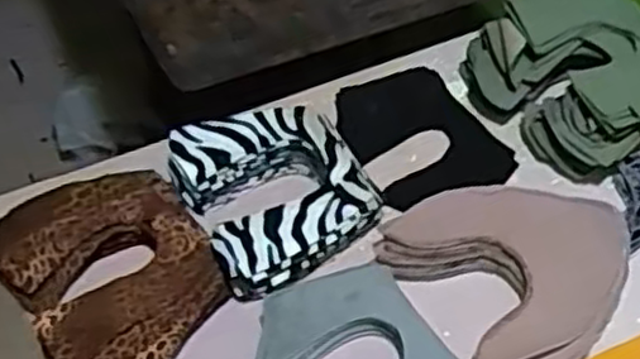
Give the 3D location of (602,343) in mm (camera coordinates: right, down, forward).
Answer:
(207, 121, 612)

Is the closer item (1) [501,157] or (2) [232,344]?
(2) [232,344]

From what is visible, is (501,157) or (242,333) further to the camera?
(501,157)

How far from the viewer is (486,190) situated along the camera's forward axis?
2.281ft

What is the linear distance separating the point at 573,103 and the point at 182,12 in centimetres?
42.5

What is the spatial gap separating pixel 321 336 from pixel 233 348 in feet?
0.228

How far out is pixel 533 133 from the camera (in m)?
0.752

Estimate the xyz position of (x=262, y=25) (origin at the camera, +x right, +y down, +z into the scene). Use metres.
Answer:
(-0.057, -0.158, 0.916)

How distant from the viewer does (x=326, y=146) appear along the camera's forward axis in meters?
0.725

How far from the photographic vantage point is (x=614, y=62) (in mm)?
737

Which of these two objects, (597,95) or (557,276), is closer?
(557,276)

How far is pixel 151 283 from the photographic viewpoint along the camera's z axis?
2.180 ft

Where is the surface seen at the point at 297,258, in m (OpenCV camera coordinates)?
(-0.015, 0.059, 0.655)

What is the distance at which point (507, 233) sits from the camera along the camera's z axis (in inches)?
26.09

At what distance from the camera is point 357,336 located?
0.631m

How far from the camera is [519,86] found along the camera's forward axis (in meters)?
0.757

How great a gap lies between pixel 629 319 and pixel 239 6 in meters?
0.532

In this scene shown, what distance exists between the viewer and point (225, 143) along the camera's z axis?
72.3cm

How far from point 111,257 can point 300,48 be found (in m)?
0.316

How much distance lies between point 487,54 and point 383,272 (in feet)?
0.761

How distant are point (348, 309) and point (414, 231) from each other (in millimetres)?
83
